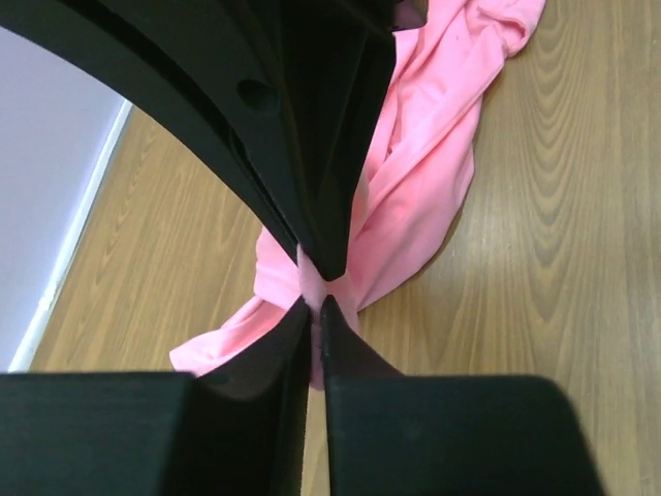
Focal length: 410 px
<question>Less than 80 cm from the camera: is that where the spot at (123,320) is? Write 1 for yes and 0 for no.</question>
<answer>1</answer>
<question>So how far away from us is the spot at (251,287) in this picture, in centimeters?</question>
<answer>35.8 cm</answer>
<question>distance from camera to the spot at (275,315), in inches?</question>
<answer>12.8 in</answer>
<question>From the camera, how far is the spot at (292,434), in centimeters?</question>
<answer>7.9 cm</answer>
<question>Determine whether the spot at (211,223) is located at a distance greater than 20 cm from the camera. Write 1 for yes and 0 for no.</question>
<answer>1</answer>
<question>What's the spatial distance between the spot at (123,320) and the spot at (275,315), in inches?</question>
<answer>7.6 in</answer>
